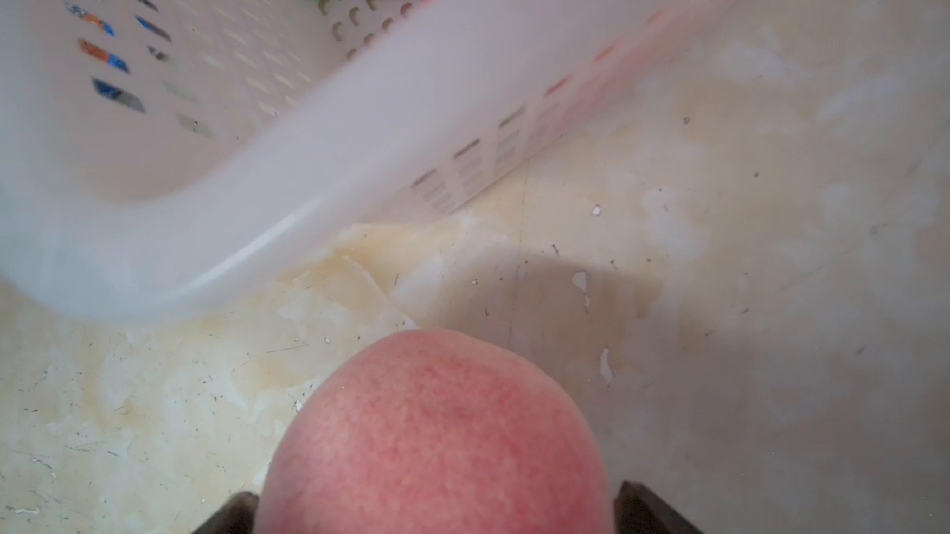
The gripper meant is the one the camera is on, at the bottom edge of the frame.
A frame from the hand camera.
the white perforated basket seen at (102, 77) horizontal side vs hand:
left
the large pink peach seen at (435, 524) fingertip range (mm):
41
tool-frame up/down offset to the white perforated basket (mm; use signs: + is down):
-92
